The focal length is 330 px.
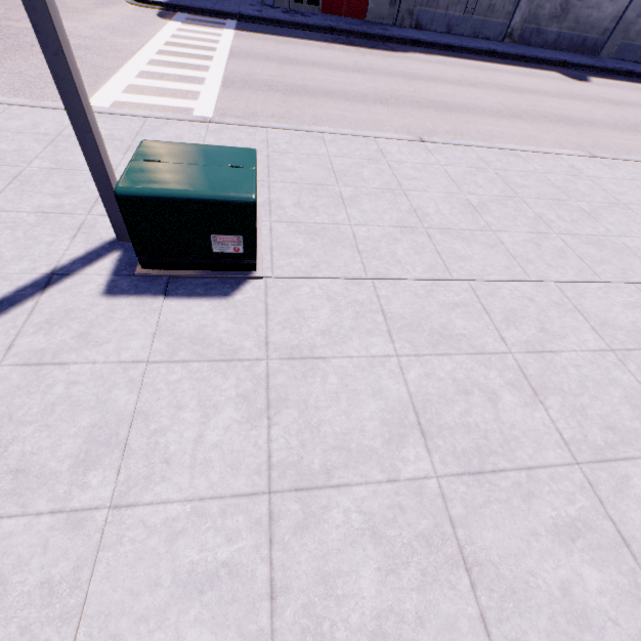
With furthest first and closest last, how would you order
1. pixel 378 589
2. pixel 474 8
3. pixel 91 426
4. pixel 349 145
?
pixel 474 8 → pixel 349 145 → pixel 91 426 → pixel 378 589

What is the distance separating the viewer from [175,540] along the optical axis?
2273 millimetres

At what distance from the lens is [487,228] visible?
5.66 meters

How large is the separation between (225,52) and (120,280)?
13.1 meters

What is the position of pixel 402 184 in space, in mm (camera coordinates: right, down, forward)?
(1596, -2623, 6367)

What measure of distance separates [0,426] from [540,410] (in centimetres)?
487

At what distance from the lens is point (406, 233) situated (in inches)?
206

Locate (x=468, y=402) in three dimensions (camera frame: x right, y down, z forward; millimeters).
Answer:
(1498, 835, 3320)

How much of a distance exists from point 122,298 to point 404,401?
3.23m

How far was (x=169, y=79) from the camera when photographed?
31.5ft

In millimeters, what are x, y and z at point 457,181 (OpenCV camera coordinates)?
(2812, -2851, 6775)

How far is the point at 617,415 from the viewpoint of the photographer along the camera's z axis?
346cm

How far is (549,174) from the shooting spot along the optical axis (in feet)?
25.2

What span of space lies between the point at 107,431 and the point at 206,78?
1133 centimetres

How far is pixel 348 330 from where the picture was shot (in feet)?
12.3

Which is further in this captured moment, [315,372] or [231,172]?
[231,172]

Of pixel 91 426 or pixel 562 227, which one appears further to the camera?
pixel 562 227

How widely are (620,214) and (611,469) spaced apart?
20.1ft

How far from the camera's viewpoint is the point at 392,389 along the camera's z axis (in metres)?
3.31

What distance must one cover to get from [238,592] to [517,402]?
3018mm

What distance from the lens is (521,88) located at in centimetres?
1494

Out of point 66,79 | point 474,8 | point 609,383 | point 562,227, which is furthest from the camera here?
point 474,8

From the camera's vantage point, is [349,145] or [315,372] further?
[349,145]
